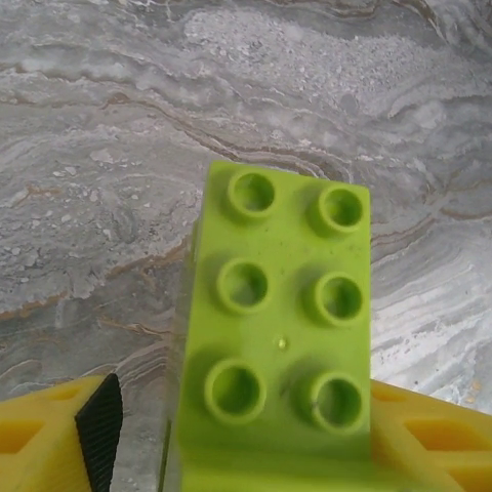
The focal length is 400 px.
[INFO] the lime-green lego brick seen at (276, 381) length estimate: 48 mm
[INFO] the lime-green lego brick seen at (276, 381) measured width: 32 mm
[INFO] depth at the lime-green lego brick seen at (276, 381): 67 mm
